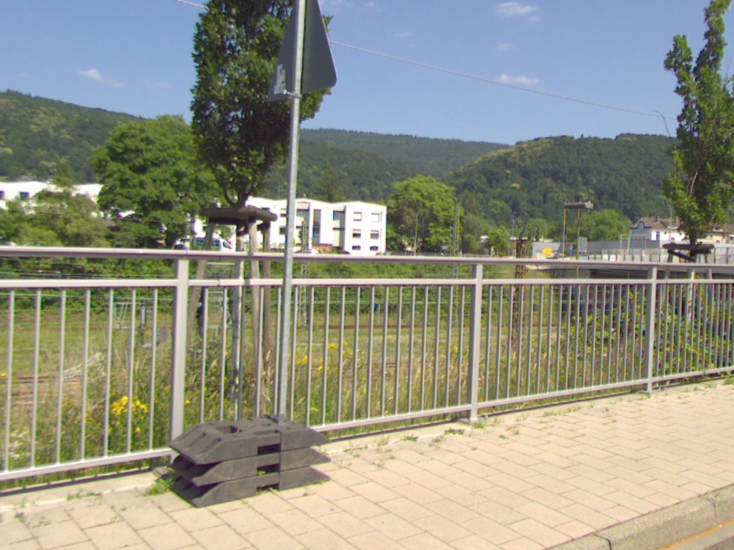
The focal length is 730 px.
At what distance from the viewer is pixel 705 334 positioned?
28.1 ft

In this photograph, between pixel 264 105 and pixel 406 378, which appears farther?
pixel 406 378

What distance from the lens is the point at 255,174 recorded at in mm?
6397

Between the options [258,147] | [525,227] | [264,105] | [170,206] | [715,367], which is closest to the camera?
[264,105]

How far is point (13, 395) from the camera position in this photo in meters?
6.32

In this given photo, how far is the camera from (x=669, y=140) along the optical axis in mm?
10576

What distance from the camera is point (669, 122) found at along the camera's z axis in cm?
1056

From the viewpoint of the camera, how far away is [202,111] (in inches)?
263

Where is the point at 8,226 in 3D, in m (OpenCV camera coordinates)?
(-33.73, -4.48, 71.90)

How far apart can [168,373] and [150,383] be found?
0.89 ft

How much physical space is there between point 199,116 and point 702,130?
741cm

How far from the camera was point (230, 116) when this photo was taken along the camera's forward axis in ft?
20.6

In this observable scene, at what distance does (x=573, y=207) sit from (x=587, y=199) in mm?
1150

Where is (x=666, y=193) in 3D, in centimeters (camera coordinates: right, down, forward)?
(436, -114, 1026)

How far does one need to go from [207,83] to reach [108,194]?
77.5 m

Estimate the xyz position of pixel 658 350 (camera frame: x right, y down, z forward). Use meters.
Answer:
(3.39, 0.85, 8.25)

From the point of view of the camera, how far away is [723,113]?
1003 cm

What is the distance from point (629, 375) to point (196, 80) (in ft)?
19.0

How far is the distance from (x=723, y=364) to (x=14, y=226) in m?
74.2

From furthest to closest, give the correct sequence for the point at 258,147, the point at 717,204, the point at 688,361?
the point at 717,204
the point at 688,361
the point at 258,147

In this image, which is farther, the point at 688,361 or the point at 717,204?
the point at 717,204

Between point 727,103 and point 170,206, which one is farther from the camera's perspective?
point 170,206

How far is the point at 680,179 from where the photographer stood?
10225 millimetres
